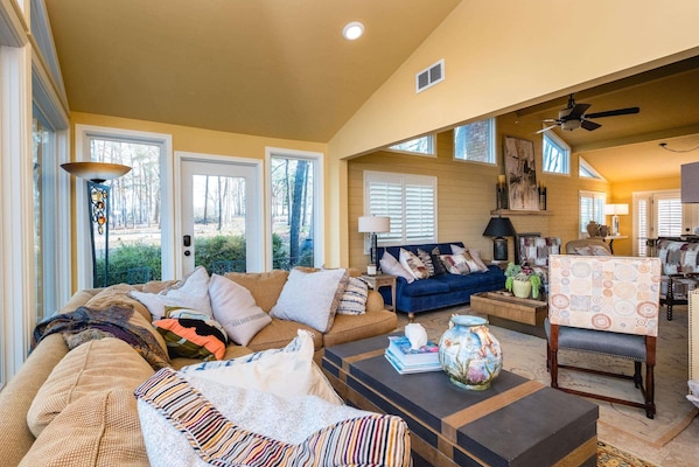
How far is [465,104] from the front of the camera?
325 centimetres

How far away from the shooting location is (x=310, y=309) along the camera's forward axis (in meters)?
2.67

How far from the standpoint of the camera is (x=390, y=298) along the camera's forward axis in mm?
4973

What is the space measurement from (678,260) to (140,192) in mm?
6799

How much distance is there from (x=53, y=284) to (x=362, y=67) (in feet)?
11.5

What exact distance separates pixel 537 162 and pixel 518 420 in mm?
7476

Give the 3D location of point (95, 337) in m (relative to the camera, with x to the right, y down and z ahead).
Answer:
(-0.97, 0.40, 1.36)

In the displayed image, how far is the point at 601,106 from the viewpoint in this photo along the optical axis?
20.6 feet

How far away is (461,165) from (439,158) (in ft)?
1.89

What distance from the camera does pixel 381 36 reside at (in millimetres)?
3602

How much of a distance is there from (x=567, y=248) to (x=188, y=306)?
6457mm

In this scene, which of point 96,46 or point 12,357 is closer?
point 12,357

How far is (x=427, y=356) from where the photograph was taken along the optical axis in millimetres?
1732

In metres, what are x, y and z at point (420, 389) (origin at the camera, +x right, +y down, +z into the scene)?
(0.30, 0.67, 1.54)

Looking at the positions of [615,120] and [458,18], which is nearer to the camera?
[458,18]

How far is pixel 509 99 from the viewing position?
2904 millimetres

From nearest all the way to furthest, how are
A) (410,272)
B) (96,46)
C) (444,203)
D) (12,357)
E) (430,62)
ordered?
(12,357)
(96,46)
(430,62)
(410,272)
(444,203)

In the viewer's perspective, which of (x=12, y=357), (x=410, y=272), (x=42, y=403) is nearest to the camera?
(x=42, y=403)

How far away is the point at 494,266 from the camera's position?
6.09 meters

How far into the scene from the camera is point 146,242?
3848mm

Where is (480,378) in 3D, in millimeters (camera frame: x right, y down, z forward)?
(535, 595, 1476)

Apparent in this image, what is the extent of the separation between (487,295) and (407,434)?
3.89 meters

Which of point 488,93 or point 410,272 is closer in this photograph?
point 488,93
